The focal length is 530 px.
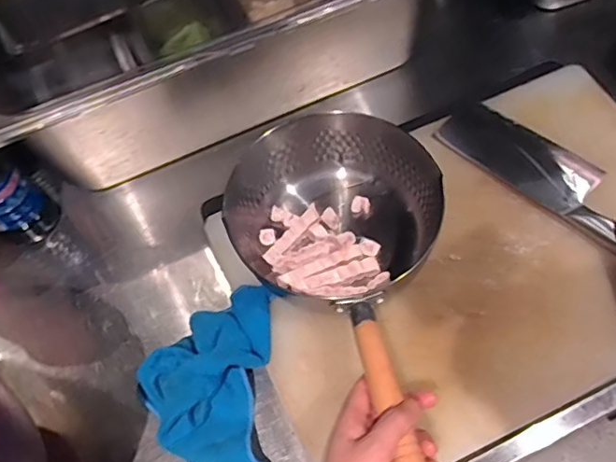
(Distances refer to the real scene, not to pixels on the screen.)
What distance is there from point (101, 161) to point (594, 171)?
54.2cm

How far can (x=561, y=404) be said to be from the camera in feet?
1.469

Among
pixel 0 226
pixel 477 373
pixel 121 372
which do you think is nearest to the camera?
pixel 477 373

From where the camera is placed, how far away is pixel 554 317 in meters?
0.493

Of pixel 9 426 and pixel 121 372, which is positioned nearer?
pixel 9 426

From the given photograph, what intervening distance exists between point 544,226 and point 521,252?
1.62 inches

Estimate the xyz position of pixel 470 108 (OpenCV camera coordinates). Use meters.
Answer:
(0.200, -0.146, 0.655)

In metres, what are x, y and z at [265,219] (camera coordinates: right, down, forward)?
(-0.043, -0.009, 0.577)

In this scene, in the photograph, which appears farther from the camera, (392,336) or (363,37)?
(363,37)

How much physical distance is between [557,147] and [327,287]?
1.031 feet

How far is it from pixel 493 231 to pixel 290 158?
0.227 metres

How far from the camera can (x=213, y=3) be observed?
0.692 meters

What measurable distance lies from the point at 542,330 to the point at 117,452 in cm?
42.8

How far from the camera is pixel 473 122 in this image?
65.5cm

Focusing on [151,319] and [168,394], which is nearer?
[168,394]

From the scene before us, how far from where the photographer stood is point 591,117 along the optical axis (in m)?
0.600

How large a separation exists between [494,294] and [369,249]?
136 mm

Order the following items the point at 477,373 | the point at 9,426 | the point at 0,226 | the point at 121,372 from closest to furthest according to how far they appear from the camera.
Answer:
the point at 9,426 < the point at 477,373 < the point at 121,372 < the point at 0,226

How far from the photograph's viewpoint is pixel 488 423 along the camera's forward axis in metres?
0.446

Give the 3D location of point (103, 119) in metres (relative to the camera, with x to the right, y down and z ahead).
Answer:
(-0.199, -0.106, 0.572)

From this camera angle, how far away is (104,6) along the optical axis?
646 millimetres

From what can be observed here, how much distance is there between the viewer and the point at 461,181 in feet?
1.897

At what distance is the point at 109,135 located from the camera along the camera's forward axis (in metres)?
0.590
